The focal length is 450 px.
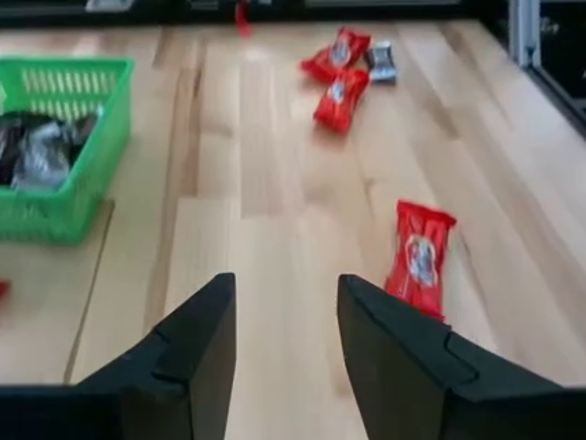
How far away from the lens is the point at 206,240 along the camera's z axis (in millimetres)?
281

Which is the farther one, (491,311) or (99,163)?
(99,163)

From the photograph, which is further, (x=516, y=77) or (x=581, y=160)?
(x=516, y=77)

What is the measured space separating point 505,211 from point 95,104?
313mm

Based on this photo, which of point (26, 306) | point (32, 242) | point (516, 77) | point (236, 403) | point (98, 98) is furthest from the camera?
point (516, 77)

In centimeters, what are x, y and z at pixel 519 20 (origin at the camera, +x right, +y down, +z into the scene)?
(22.3, -19.9, 46.3)

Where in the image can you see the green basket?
[11,149]

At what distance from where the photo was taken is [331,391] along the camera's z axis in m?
0.221

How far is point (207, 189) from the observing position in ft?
1.026

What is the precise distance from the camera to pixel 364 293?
96mm

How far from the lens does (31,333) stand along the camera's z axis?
0.749 ft

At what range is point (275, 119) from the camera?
376 mm

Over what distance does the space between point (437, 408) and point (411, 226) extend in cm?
22.5

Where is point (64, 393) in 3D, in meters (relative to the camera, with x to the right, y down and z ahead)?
(-0.018, 0.014, 0.034)

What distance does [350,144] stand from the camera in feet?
1.177

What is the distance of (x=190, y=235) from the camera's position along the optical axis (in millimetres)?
283

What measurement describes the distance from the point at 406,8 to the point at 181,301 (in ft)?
1.429

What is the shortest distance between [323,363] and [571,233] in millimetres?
190
